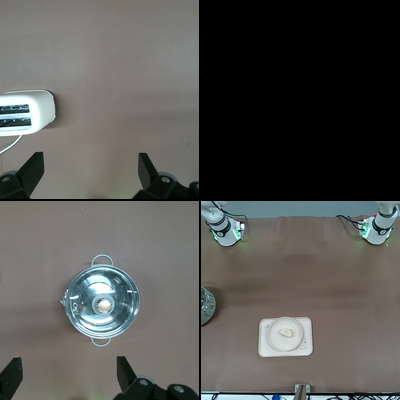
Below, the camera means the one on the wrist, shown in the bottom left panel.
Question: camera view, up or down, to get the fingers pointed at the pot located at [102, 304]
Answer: up

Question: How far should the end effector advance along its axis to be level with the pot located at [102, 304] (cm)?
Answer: 31.6

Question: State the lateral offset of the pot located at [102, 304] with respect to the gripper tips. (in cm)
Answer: 8.0 to the right

